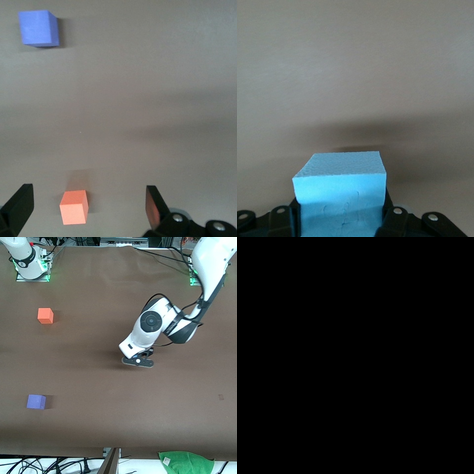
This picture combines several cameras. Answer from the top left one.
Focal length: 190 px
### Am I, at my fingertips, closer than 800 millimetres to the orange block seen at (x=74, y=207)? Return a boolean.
true

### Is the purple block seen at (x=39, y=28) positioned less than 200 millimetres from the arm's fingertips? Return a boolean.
false

